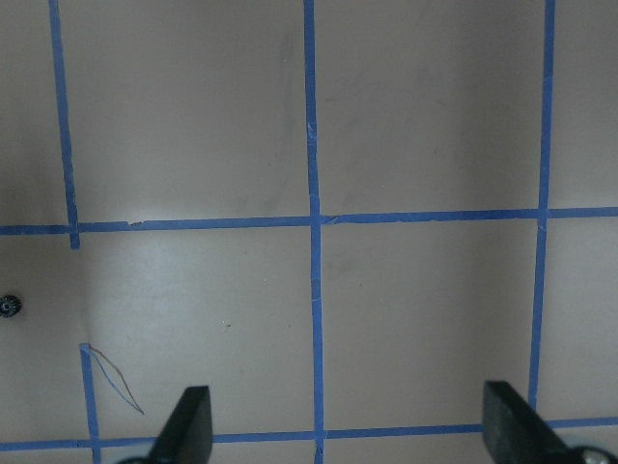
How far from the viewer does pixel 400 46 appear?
441 millimetres

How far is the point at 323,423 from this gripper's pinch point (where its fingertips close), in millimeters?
372

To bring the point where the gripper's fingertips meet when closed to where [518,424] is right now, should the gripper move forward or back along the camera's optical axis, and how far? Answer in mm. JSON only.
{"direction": "back", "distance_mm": 40}

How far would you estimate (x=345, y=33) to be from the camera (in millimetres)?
438

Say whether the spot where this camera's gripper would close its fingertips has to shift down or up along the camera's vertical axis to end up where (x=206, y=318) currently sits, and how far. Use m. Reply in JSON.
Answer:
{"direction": "down", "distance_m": 0.034}

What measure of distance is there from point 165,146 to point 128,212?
0.077 meters

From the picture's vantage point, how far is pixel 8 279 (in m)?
0.464

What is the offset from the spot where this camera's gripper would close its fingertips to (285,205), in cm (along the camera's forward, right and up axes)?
(30.1, -3.8, 8.5)

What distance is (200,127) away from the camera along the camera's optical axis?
44.7 centimetres

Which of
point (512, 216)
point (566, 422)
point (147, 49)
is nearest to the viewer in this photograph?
point (147, 49)

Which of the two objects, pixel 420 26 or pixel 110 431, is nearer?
pixel 420 26

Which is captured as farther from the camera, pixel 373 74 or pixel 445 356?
pixel 445 356

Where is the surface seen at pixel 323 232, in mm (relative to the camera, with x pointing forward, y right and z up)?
(466, 12, 0)

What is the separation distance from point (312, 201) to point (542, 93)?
0.256 metres

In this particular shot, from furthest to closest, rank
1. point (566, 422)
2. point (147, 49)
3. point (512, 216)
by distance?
1. point (566, 422)
2. point (512, 216)
3. point (147, 49)

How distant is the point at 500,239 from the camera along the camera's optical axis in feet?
1.551

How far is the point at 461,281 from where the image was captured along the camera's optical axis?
479 mm

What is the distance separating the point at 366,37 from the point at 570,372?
0.423 meters

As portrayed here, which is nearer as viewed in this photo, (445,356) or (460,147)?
(460,147)

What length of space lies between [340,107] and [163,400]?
36.3 centimetres

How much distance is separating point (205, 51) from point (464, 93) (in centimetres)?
26.0

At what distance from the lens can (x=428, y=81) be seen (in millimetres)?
447

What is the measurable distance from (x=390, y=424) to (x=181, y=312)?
0.262 m

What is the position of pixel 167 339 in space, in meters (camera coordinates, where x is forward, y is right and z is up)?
(0.479, -0.153, -0.115)

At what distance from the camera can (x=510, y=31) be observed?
44.2 cm

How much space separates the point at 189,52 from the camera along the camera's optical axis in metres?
0.436

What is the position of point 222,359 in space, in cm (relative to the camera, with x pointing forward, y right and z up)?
(48.3, -9.5, -13.7)
